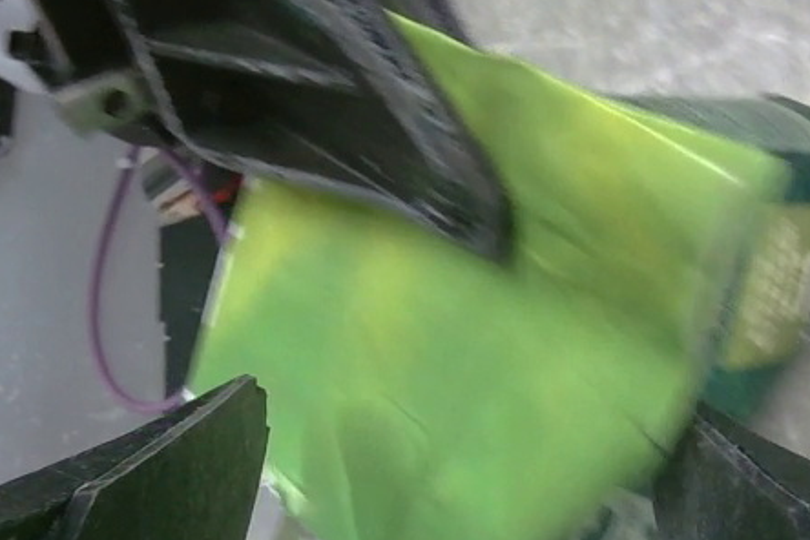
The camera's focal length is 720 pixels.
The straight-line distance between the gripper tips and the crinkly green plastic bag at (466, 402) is 15mm.
